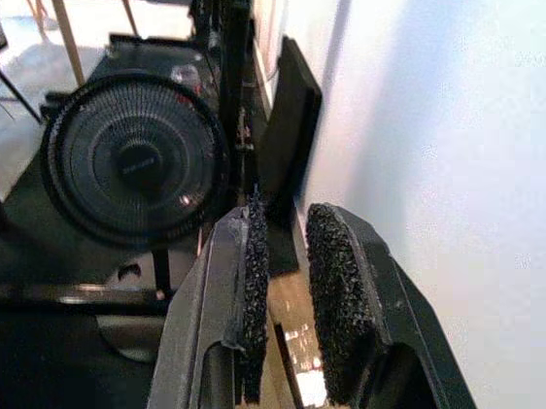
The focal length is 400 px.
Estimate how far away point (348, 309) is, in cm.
7.6
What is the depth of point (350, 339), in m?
0.075
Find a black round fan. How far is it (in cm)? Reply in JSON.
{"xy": [135, 166], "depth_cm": 71.8}
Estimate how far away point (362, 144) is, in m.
0.753
